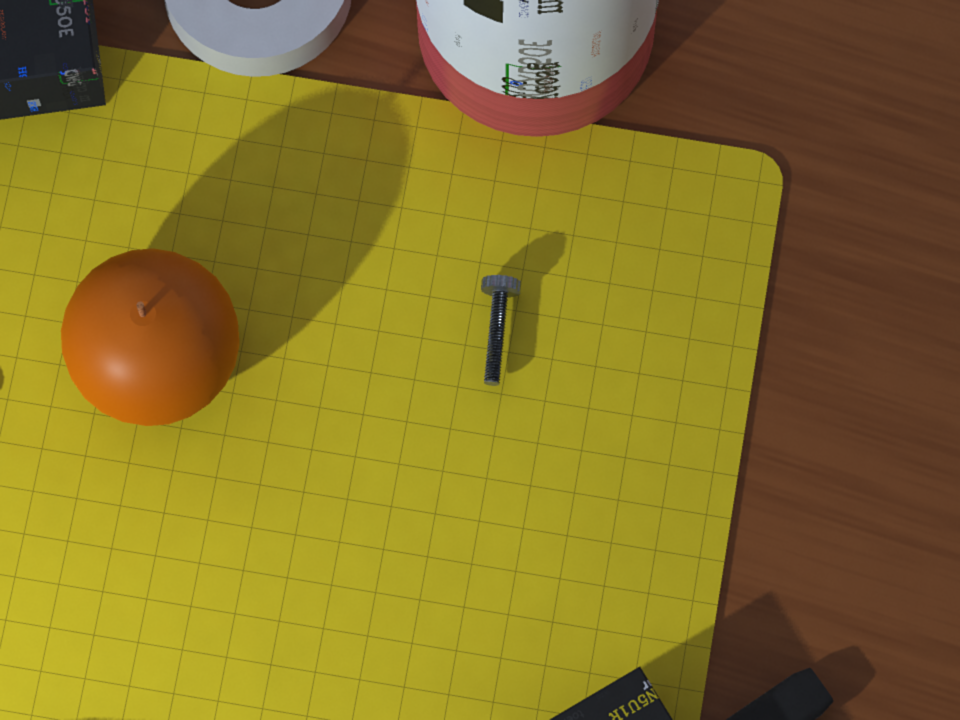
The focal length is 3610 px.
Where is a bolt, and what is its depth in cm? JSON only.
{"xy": [497, 321], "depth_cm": 129.8}
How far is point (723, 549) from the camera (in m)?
1.284
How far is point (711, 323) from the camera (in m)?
1.307
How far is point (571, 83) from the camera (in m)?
1.279
